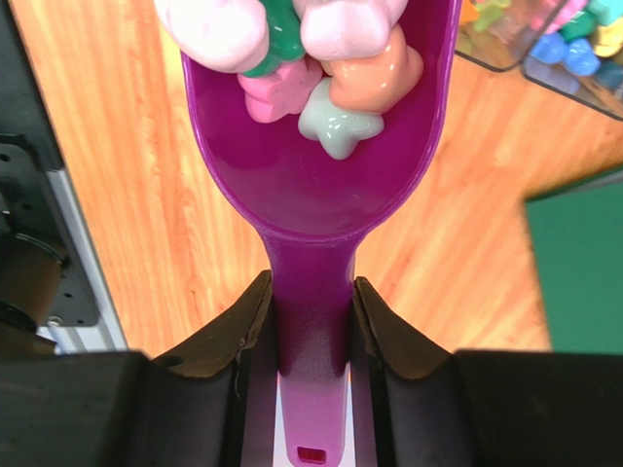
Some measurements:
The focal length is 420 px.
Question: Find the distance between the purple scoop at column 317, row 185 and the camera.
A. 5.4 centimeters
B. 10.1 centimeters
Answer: B

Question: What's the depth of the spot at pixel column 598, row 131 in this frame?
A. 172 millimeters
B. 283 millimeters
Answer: B

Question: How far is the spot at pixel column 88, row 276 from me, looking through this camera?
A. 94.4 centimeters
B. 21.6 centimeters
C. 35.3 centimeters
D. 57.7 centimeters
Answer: C

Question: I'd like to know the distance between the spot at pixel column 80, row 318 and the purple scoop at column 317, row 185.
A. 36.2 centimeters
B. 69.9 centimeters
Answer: A

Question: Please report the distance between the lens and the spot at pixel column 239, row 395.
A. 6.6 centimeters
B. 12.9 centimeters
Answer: A

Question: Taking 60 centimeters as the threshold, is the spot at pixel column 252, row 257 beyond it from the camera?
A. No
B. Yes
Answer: A

